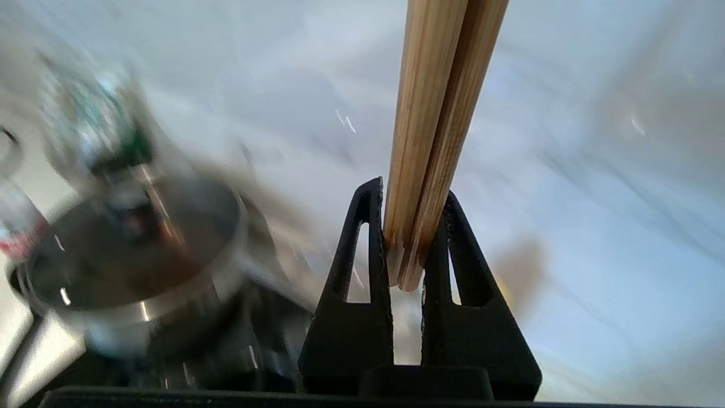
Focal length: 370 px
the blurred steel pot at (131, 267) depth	46.9 centimeters
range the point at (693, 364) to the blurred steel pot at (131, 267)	66.0 centimeters
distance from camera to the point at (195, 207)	54.4 centimeters
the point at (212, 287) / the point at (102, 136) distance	33.8 centimeters
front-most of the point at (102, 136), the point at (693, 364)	the point at (693, 364)
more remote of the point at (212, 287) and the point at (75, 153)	the point at (75, 153)
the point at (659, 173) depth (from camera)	31.0 centimeters
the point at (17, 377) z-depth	44.6 centimeters
